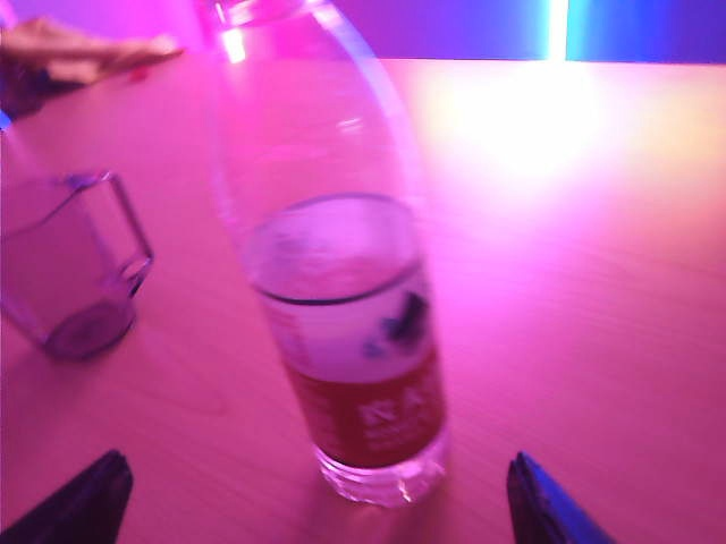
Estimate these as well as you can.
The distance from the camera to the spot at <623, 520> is 22 centimetres.
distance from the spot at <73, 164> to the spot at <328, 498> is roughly 58 centimetres
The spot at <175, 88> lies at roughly 83 centimetres from the camera.
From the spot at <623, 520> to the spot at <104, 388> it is 29 centimetres.
